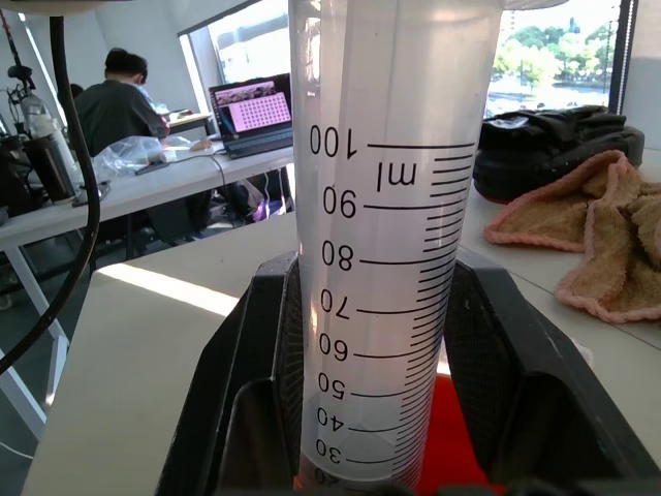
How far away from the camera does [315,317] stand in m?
0.08

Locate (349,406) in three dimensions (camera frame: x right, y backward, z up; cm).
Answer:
(0.4, -8.3, -3.3)

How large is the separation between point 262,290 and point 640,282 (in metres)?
0.34

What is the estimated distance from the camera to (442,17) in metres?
0.06

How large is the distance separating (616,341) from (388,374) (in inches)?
10.41

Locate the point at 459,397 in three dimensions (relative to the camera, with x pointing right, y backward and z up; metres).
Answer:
(0.026, -0.080, -0.030)

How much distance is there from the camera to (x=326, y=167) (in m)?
0.07

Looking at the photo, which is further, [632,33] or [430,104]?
[632,33]

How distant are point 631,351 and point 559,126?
1.008 feet

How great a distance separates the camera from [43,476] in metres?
0.25

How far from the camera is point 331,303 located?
0.08 meters

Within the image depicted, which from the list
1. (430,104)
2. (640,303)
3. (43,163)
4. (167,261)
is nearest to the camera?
(430,104)

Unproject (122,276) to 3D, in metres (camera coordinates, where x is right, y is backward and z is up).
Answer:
(-0.261, -0.517, -0.038)

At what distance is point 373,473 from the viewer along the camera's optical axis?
0.09m

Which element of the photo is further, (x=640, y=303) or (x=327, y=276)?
(x=640, y=303)

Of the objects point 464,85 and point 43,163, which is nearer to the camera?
point 464,85

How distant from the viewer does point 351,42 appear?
60 mm

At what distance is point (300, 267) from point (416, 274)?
0.02m

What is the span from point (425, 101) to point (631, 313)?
297 millimetres

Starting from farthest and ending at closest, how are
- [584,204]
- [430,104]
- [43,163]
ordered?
1. [43,163]
2. [584,204]
3. [430,104]

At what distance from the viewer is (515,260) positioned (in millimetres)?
387

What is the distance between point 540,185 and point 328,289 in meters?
0.47

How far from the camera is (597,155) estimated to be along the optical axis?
0.45 meters
